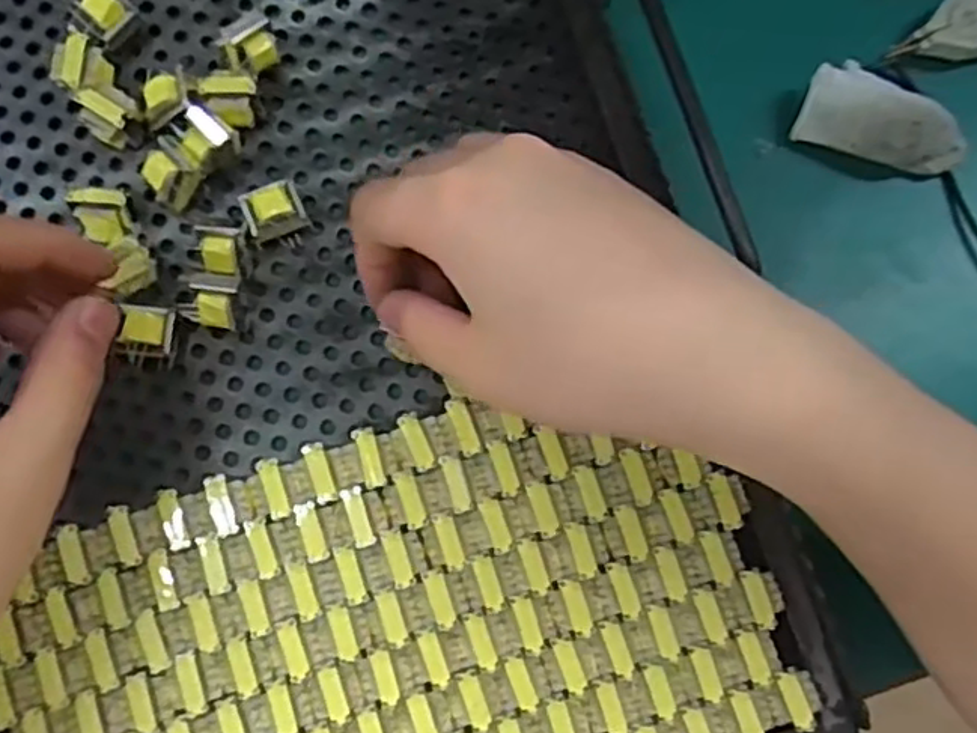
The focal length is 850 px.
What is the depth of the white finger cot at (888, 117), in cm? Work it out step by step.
Edges: (804, 95), (966, 142)
Actual size: about 6.2 cm
Size in pixels = sqrt((966 - 804)^2 + (142 - 95)^2) = 169 px
Distance = focal length * actual size / size in pixels = 850 * 6.2 / 169 = 31.2 cm
